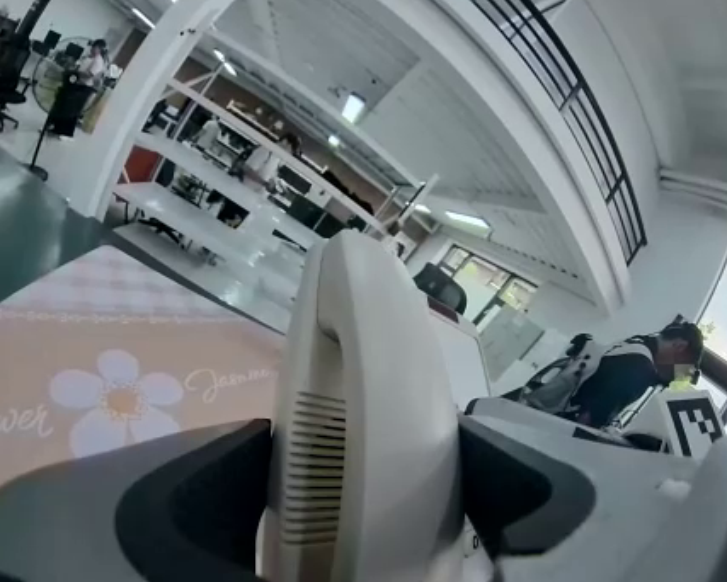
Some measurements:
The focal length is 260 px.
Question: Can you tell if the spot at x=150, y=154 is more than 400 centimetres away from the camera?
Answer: No.

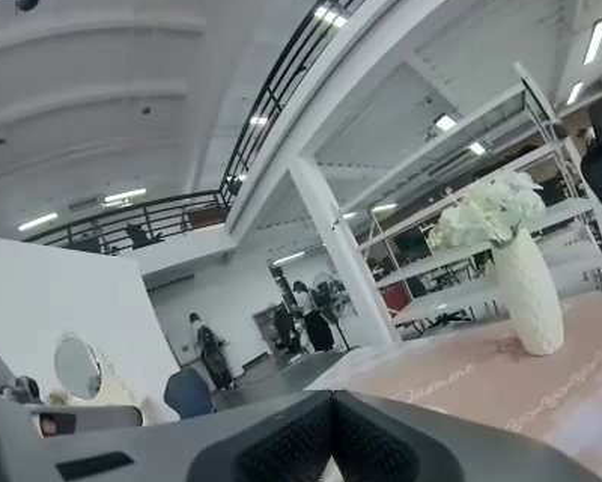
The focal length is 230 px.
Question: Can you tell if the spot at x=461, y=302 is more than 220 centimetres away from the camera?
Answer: No.

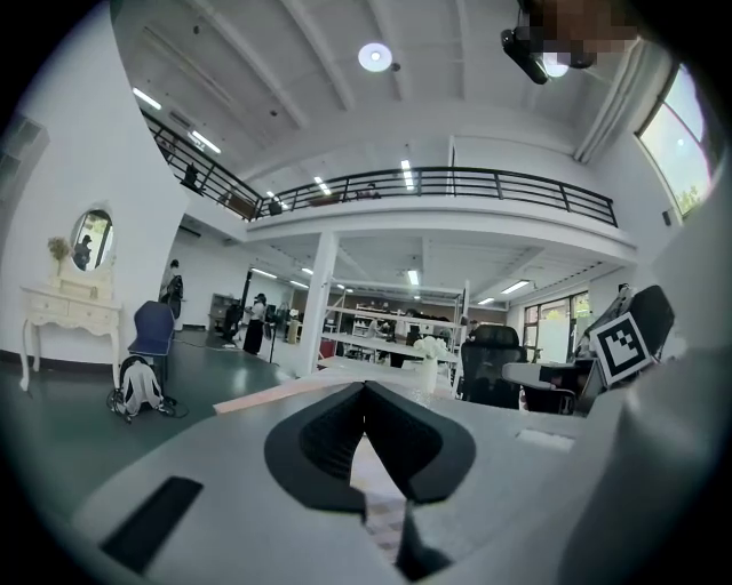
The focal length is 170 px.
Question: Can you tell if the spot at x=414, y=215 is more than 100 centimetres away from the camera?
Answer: Yes.

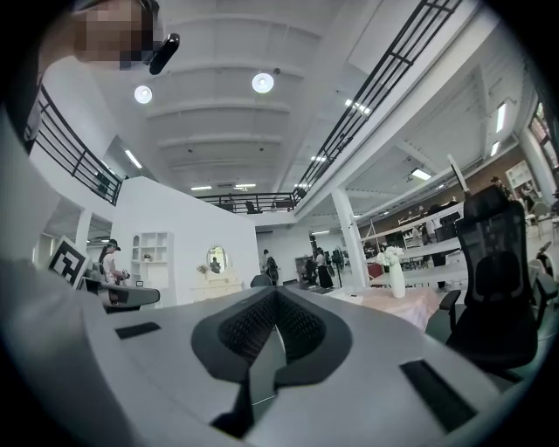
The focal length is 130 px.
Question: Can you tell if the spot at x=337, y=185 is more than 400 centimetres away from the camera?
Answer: No.

